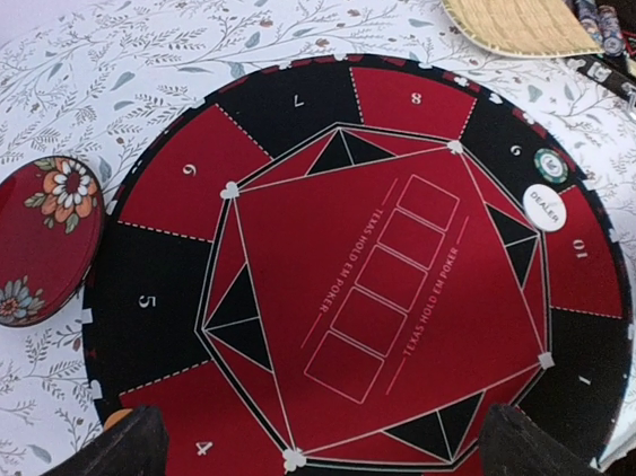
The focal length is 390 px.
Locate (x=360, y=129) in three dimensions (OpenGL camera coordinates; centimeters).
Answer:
(3.8, 9.7, -33.3)

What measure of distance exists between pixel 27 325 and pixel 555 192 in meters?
0.47

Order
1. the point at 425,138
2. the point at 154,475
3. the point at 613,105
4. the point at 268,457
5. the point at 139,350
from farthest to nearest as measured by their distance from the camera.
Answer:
the point at 613,105 > the point at 425,138 > the point at 139,350 > the point at 268,457 > the point at 154,475

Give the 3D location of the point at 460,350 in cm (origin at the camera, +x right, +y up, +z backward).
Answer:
(10.4, -8.2, -26.1)

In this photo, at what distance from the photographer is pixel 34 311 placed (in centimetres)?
24.5

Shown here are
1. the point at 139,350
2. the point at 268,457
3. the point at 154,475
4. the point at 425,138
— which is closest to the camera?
the point at 154,475

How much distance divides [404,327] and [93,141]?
1.073 feet

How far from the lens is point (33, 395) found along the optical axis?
0.23 meters

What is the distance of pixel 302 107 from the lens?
34.0 centimetres

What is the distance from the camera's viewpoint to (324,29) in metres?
0.39

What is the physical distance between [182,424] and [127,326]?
8.3 cm

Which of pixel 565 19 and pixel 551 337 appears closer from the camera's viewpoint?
pixel 551 337

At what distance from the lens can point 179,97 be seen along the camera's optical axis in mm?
345

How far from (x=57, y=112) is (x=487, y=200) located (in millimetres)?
444

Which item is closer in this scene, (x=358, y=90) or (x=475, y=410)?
(x=475, y=410)

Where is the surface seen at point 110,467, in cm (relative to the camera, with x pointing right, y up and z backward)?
(-4.5, -5.0, -6.5)

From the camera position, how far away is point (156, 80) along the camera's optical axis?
0.35 m

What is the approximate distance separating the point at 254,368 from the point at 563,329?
246 mm

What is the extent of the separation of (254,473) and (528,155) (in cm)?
36.1

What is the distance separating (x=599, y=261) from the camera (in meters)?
0.29

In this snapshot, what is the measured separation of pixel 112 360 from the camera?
9.75 inches

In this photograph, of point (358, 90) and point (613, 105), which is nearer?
point (358, 90)

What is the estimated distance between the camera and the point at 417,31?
399mm
